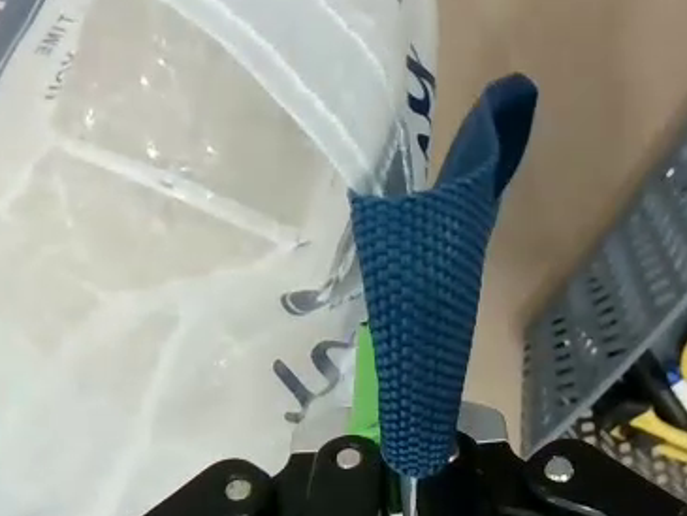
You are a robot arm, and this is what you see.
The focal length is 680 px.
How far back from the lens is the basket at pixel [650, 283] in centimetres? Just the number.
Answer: 30.2
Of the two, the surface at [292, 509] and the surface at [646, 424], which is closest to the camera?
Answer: surface at [292, 509]
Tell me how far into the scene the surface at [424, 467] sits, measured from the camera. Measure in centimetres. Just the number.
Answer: 10.4
